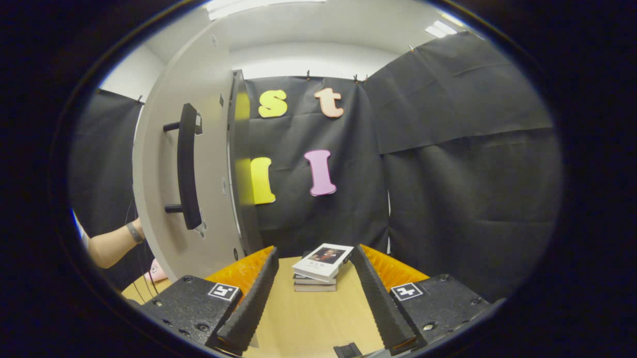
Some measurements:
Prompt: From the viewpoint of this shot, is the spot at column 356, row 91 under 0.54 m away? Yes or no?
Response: yes

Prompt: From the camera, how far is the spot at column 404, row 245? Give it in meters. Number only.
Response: 0.313

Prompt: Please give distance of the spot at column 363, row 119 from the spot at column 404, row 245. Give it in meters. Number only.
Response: 0.347

